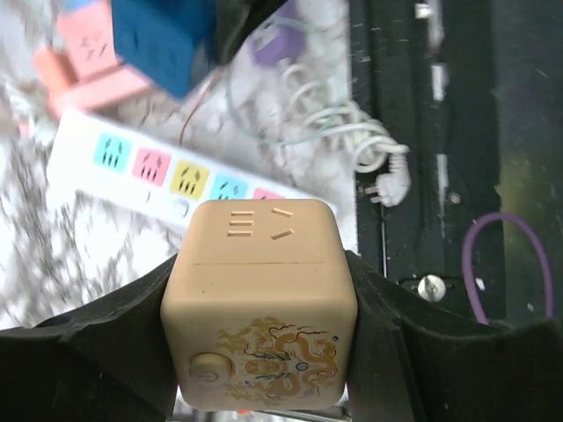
Q: The surface at x=214, y=317 vs the surface at x=246, y=189, which is nearer the lens? Tell me briefly.
A: the surface at x=214, y=317
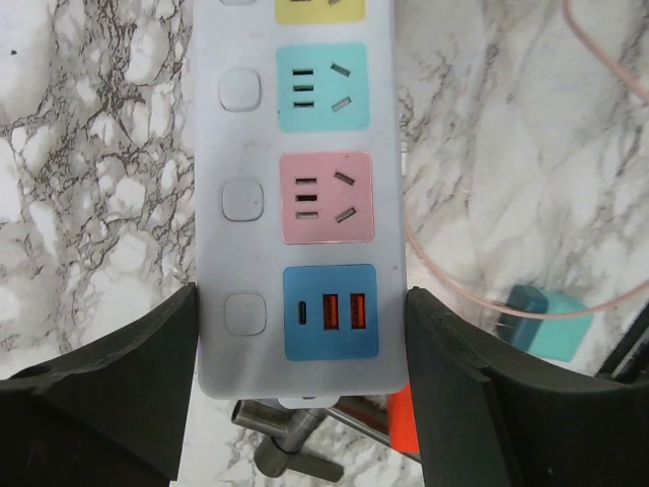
Q: The surface at x=219, y=205 vs the surface at x=494, y=31, which is nearer the lens? Tell me briefly.
A: the surface at x=219, y=205
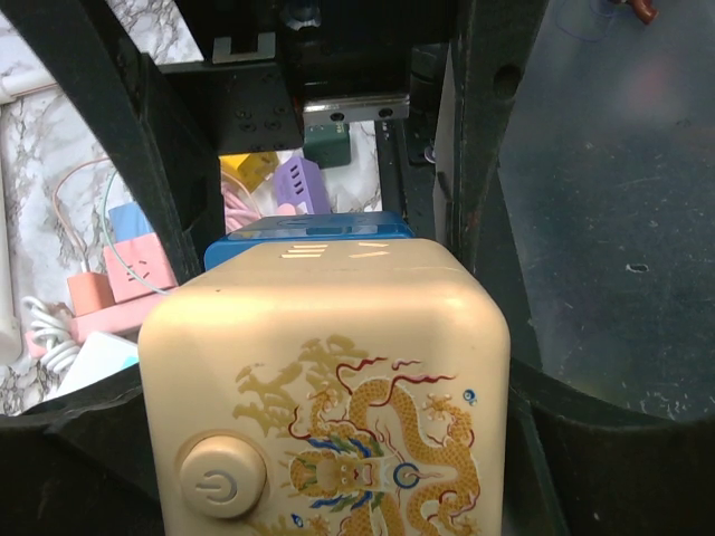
Q: The surface at x=474, y=395 vs the surface at x=658, y=188, which is nearer the lens? Tell me briefly.
A: the surface at x=474, y=395
